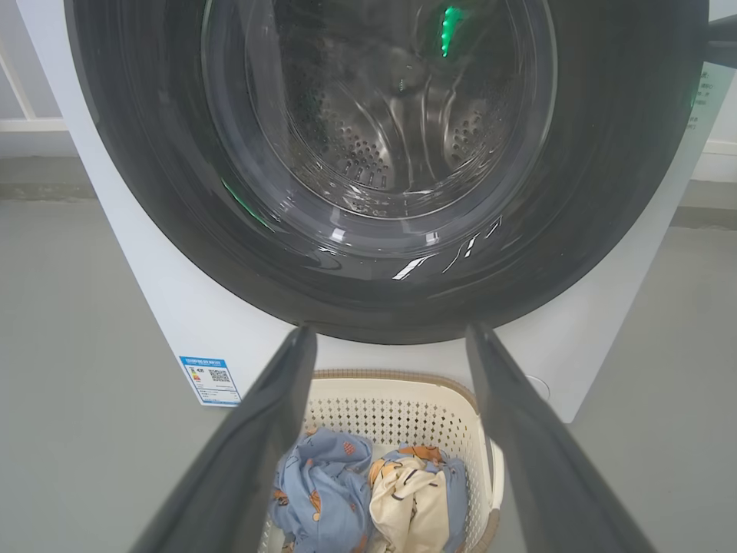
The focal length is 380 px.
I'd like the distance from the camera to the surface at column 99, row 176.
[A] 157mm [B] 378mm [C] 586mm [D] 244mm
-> [B] 378mm
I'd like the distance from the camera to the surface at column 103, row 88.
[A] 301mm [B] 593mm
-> [A] 301mm
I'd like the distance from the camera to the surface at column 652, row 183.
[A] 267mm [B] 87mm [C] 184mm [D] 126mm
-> [A] 267mm
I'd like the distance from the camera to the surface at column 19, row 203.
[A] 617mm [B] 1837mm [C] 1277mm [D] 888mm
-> [C] 1277mm
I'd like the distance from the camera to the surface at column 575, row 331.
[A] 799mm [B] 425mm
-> [B] 425mm
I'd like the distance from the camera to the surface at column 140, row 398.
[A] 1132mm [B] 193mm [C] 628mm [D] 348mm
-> [C] 628mm
